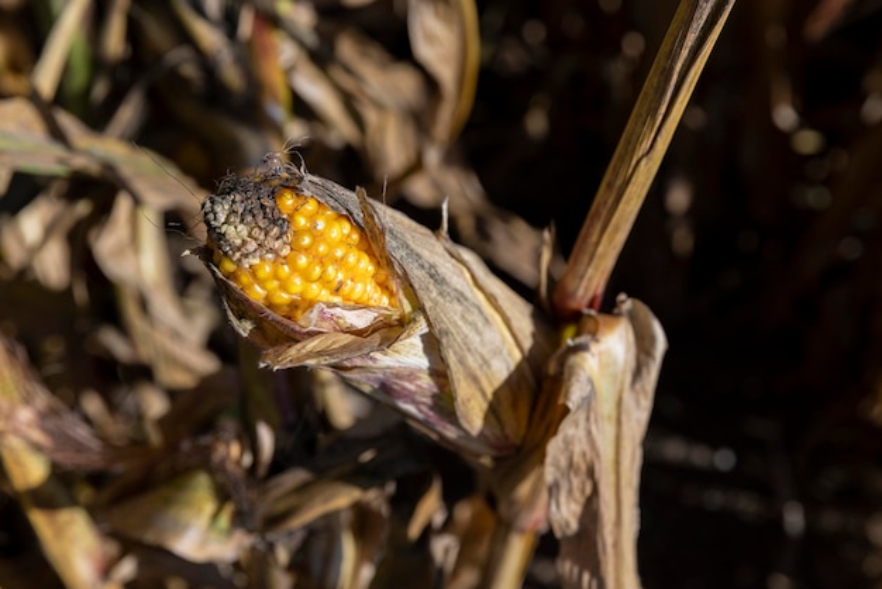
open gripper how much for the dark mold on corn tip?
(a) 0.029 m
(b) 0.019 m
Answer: a
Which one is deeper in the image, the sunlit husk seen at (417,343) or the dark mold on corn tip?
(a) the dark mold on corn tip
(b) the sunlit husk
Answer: b
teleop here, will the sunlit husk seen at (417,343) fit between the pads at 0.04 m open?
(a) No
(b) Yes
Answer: a
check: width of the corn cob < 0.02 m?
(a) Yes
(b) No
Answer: b
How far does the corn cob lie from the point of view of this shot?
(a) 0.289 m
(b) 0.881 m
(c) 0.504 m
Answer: c
